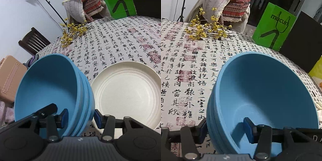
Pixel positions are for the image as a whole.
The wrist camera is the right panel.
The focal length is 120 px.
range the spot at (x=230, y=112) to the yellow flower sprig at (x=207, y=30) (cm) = 51
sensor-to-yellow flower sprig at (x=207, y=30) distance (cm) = 54
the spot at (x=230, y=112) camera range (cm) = 15
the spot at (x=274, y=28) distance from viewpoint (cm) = 67
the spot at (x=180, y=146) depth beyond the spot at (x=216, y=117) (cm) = 11
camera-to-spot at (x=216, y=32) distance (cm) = 58
